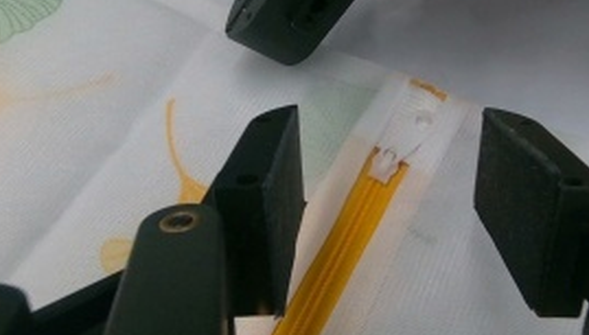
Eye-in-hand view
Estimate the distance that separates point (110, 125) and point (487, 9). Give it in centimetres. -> Close to 13.8 cm.
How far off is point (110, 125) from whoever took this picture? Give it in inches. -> About 6.0 in.
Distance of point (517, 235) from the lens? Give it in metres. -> Somewhere near 0.086 m.
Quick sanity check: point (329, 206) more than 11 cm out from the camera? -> Yes
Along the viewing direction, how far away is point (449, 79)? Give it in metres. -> Roughly 0.158 m from the viewpoint.
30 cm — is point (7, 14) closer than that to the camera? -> Yes
